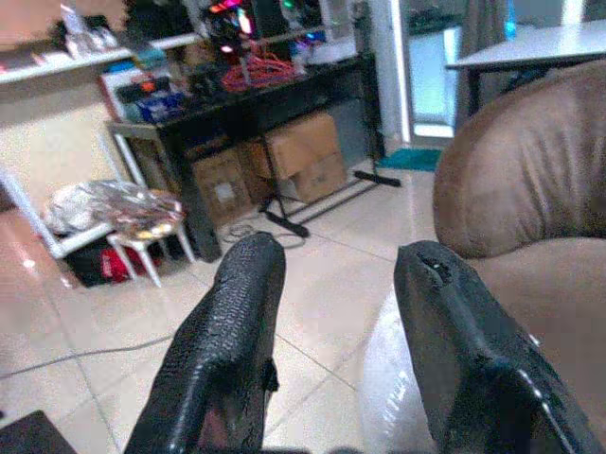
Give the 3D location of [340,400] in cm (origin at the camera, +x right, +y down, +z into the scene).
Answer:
(8.8, 48.1, 107.3)

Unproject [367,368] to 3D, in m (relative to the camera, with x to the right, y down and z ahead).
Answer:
(0.121, 0.290, 0.794)

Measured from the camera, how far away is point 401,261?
3.84 inches

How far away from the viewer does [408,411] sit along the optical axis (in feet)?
2.20

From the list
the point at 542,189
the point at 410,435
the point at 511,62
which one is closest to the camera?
the point at 410,435

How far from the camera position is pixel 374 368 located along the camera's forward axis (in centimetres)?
76.1

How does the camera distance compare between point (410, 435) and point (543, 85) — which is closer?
point (410, 435)

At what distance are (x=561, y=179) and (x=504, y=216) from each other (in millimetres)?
151

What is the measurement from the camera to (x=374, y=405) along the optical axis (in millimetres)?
748

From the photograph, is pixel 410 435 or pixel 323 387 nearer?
pixel 410 435

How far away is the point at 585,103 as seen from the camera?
838 millimetres

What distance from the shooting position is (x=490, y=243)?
858mm

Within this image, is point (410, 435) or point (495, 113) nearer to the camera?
point (410, 435)

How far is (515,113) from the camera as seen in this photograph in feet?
2.82

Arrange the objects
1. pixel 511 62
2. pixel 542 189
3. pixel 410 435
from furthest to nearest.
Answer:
pixel 511 62
pixel 542 189
pixel 410 435

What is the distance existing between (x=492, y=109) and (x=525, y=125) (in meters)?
0.08

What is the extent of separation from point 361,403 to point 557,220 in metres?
0.60

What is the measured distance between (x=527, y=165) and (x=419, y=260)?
35.25 inches

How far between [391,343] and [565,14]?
150.9 centimetres

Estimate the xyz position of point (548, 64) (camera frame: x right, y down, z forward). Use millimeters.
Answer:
(638, -433, 1031)

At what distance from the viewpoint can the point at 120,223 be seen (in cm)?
162.5

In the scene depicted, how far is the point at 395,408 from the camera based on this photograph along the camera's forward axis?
27.02 inches

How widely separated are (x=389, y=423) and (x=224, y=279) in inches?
29.17
